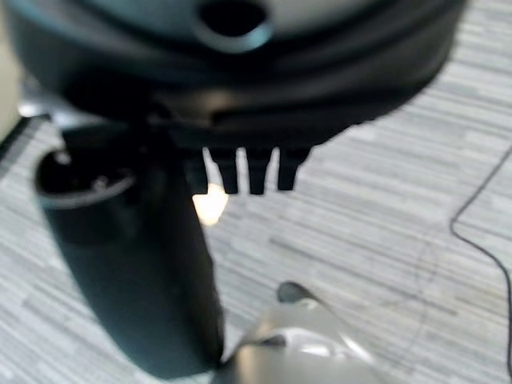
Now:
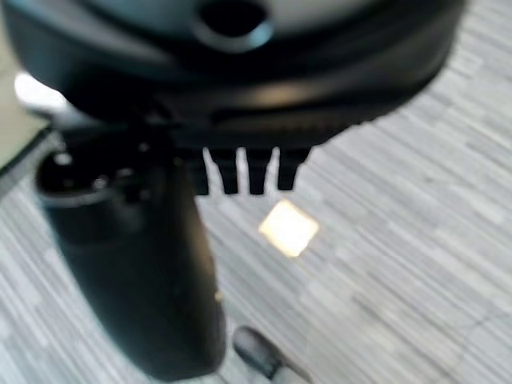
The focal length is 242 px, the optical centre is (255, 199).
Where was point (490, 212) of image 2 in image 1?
[362, 135]
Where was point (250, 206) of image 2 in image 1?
hidden
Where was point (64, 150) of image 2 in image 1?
on the gripper
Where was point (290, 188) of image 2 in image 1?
on the gripper
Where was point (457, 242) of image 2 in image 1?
[341, 168]
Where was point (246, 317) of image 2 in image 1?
hidden
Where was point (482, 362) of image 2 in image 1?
[387, 258]
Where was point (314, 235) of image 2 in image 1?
[225, 202]
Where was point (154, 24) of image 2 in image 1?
on the gripper
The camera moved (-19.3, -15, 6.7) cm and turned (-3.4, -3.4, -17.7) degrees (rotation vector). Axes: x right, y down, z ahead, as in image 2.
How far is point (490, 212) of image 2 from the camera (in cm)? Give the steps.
Match in image 1: (362, 135)
Lens distortion: small
Without the rotation = (362, 135) rotated by (3.4, 3.4, 17.7) degrees = (399, 157)
Shift in x = 399 − 490 = -91 px
Pixels from centre = 399 − 255 = 144 px
Depth = (focal length × move right − pixels from centre × move ahead) / shift = (242 × (-19.3) − 144 × 6.7) / (-91) = (-4670.6 − 964.8) / (-91) = -5635.4 / (-91) = 61.9 cm
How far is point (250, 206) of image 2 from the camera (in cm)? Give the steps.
Match in image 1: hidden, so can't triangulate
Depth by eye ≈ 68.4 cm
